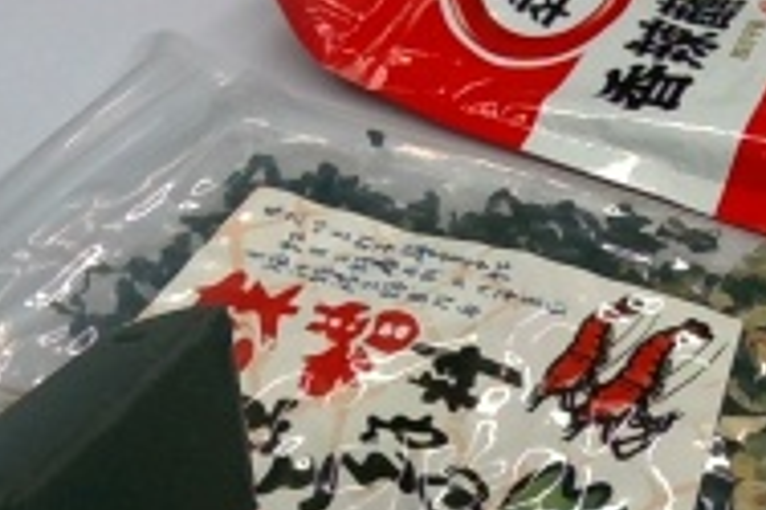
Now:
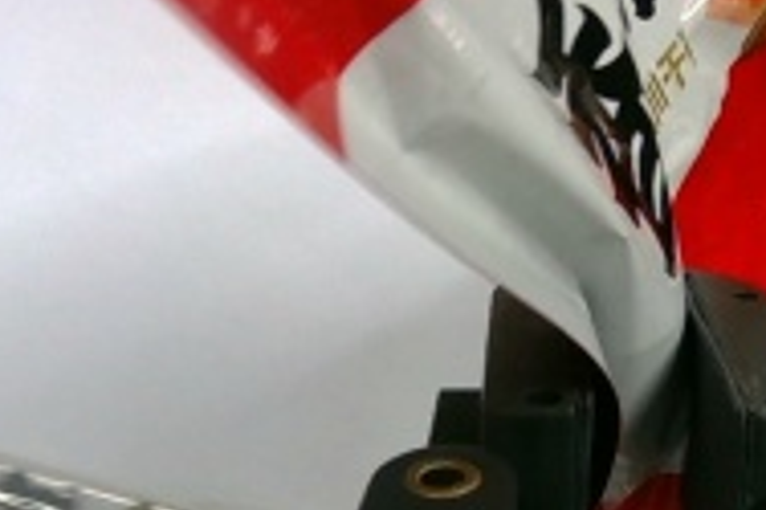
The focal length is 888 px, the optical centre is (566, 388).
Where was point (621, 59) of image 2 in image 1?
moved
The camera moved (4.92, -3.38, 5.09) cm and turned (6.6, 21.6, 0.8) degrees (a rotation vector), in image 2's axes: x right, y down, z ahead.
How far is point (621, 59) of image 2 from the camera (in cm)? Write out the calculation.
Same point in image 1: it moved, so can't triangulate
Depth ≈ 9.0 cm
